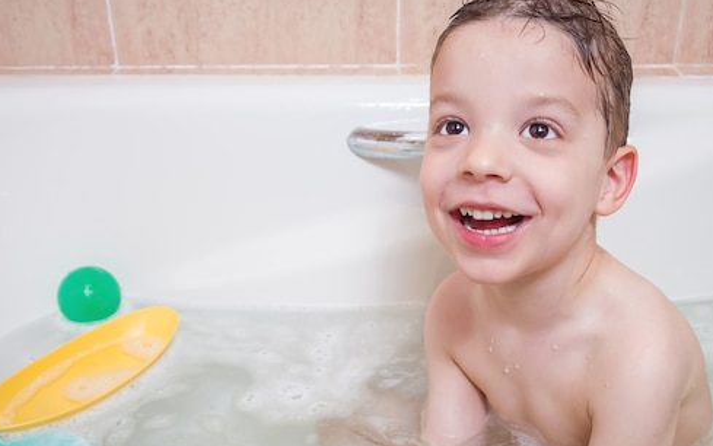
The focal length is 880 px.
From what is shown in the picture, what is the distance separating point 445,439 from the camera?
0.90 metres

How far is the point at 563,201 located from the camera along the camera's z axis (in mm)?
695

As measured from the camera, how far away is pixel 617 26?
1.27 metres

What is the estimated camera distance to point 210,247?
48.4 inches

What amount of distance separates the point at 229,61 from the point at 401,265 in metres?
0.40

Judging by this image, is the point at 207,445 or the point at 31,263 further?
the point at 31,263

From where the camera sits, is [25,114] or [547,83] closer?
[547,83]

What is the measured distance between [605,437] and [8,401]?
71 centimetres

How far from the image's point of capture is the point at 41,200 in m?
1.20

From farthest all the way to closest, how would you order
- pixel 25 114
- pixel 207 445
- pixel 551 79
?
pixel 25 114, pixel 207 445, pixel 551 79

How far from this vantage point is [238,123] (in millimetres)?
1178

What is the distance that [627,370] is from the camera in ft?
2.38

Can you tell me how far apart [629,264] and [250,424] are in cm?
55

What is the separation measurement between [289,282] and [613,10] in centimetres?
60

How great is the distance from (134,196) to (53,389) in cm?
28

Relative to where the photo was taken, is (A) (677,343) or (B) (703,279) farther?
(B) (703,279)

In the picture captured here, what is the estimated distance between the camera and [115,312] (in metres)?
1.23

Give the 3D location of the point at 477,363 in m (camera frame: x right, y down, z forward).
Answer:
(0.12, 0.14, 0.87)

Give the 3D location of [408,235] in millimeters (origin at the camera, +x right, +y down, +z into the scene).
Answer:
(71, 17, 1186)

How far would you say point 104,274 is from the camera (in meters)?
1.22

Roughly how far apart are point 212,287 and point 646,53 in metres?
0.72

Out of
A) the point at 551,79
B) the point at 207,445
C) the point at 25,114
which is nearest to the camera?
the point at 551,79

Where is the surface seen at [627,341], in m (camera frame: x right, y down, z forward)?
(0.23, 0.10, 0.74)
